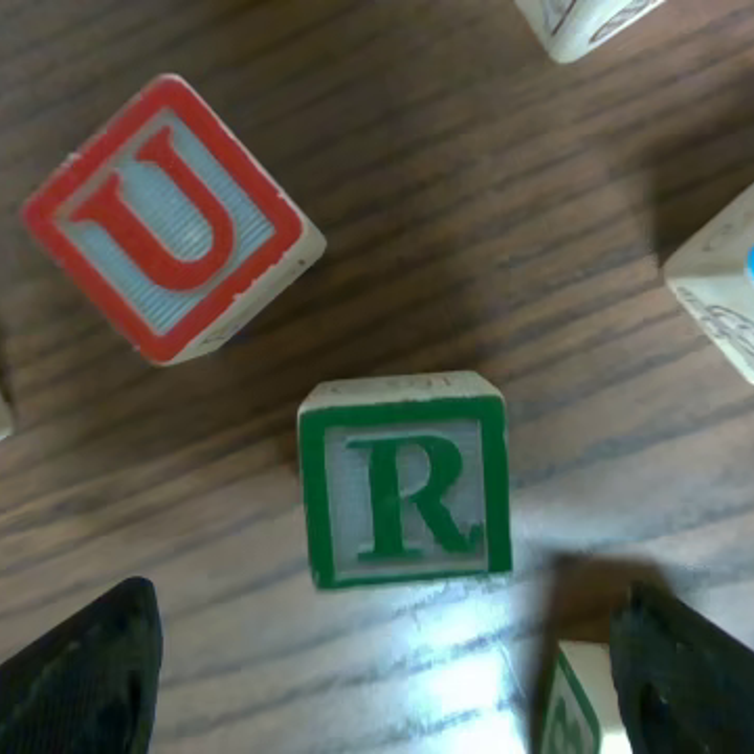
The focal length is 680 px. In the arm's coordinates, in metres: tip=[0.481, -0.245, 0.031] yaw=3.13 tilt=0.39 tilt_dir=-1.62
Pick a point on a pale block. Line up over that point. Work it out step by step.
Pale block: pixel (581, 725)
Going straight down, the gripper lands at: (373, 606)
Error right in the image: about 0.035 m
Error up in the image: about -0.025 m
Image right, in the arm's axes = (cos(yaw), sin(yaw)) = (cos(3.13), sin(3.13)) = (-1.000, 0.012)
Image up, in the arm's axes = (-sin(yaw), cos(yaw)) = (-0.012, -1.000)
Move = error right * image right + error up * image up = 0.035 * (-1.000, 0.012) + (-0.025) * (-0.012, -1.000) = (-0.035, 0.025) m
Target = tip + move = (0.481, -0.245) + (-0.035, 0.025) = (0.446, -0.220) m
Length of the move = sqrt((-0.035)^2 + 0.025^2) = 0.043 m
Lined up already (within 0.02 m)? 0.043 >= 0.02, so no
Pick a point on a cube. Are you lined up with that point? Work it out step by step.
Cube: pixel (405, 468)
Going straight down, the gripper lands at: (373, 606)
Error right in the image: about 0.005 m
Error up in the image: about 0.020 m
Image right, in the arm's axes = (cos(yaw), sin(yaw)) = (cos(3.13), sin(3.13)) = (-1.000, 0.012)
Image up, in the arm's axes = (-sin(yaw), cos(yaw)) = (-0.012, -1.000)
Move = error right * image right + error up * image up = 0.005 * (-1.000, 0.012) + 0.020 * (-0.012, -1.000) = (-0.005, -0.020) m
Target = tip + move = (0.481, -0.245) + (-0.005, -0.020) = (0.476, -0.265) m
Length of the move = sqrt((-0.005)^2 + (-0.020)^2) = 0.021 m
Lined up (within 0.02 m)? 0.021 >= 0.02, so no
